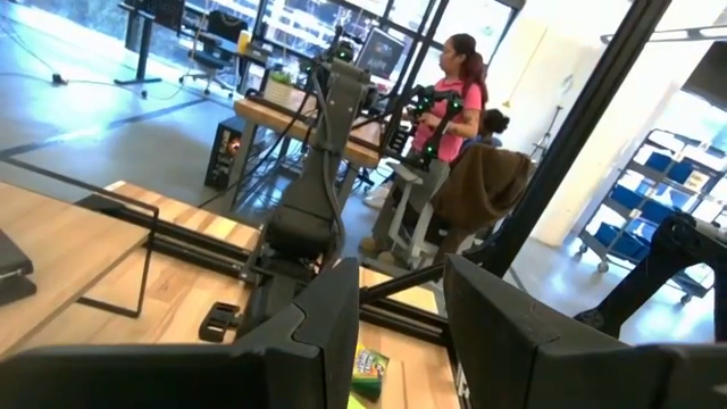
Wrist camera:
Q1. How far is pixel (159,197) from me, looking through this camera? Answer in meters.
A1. 0.820

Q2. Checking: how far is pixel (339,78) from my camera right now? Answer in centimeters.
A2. 44.8

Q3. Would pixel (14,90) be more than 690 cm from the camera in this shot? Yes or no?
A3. no

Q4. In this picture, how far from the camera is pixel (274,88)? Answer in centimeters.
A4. 206.8

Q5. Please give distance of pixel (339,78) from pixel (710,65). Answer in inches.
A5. 195.5

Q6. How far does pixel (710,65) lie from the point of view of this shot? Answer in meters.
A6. 3.704

